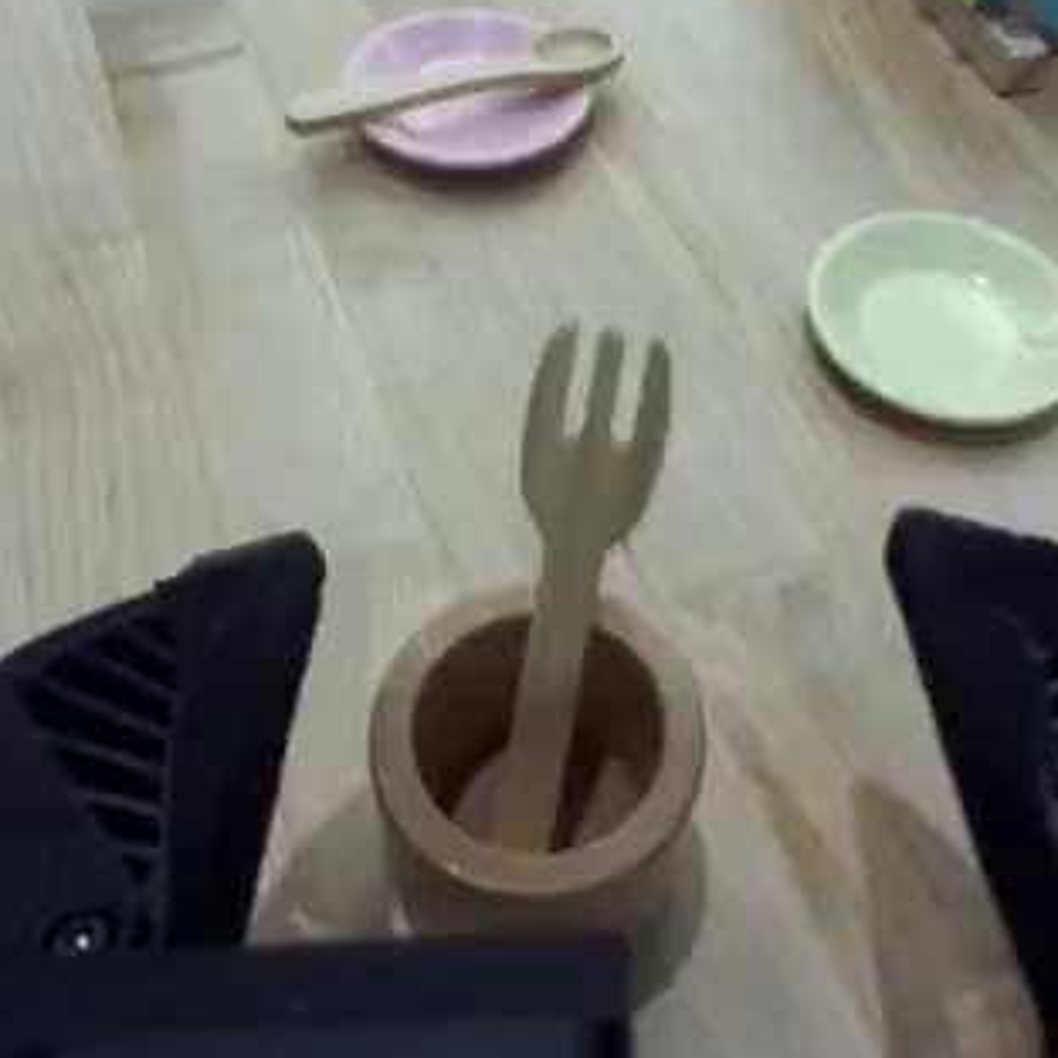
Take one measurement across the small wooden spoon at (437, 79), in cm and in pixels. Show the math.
Physical span ≈ 10.9 cm
Endpoints: (290, 106), (620, 47)
Apparent span = √((620 - 290)² + (106 - 47)²) = 335 px
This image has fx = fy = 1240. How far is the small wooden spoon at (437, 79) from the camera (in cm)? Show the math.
Depth = focal length · physical span / apparent span = 1240 · 10.9 / 335 = 40.3 cm
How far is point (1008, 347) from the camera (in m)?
0.349
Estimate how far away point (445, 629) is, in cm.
22.5
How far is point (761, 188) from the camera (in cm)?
39.2
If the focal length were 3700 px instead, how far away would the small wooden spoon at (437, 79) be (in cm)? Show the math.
Depth = focal length · physical span / apparent span = 3700 · 10.9 / 335 = 120.4 cm
